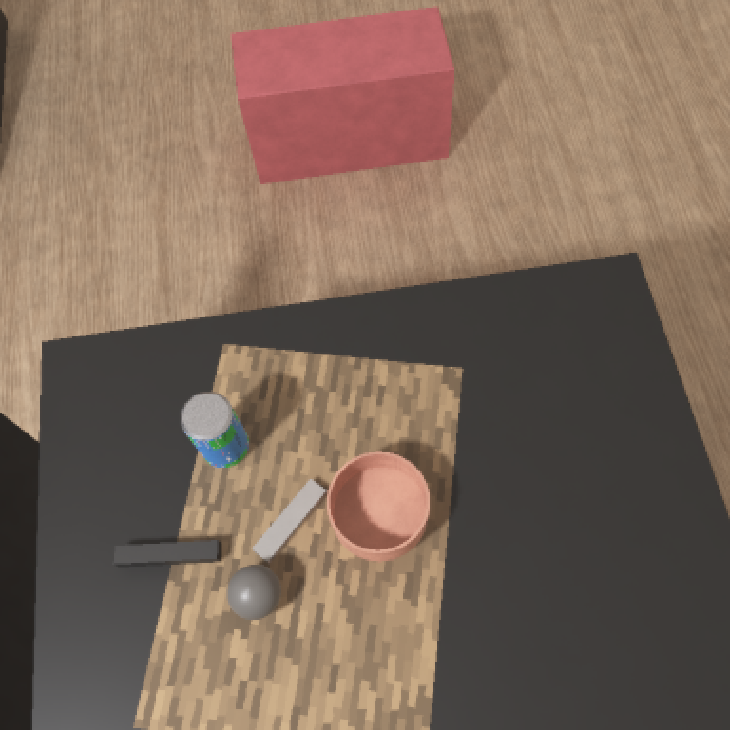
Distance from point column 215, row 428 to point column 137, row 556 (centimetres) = 20
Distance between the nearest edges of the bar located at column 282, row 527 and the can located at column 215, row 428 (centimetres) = 9
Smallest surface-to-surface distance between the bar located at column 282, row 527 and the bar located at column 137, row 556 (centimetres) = 4
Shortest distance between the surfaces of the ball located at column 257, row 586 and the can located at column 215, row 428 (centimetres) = 15
